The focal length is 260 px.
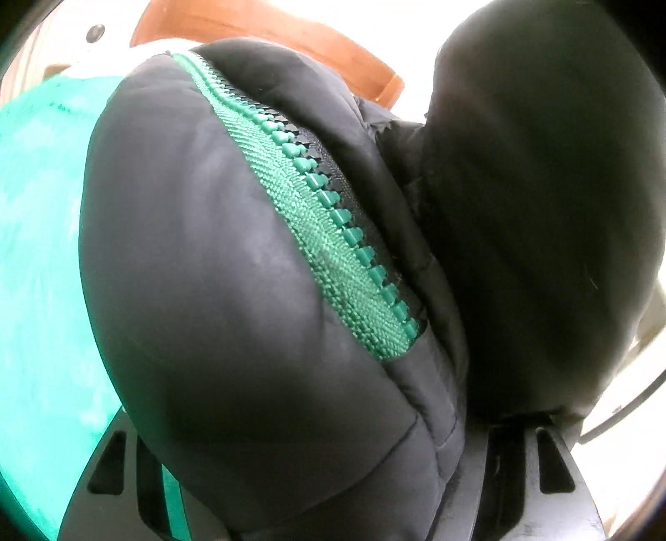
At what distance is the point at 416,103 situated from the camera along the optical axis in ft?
5.26

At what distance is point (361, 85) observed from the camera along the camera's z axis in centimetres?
132.5

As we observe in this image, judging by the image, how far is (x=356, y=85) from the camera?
1.32 meters

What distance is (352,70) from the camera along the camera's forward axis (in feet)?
4.04
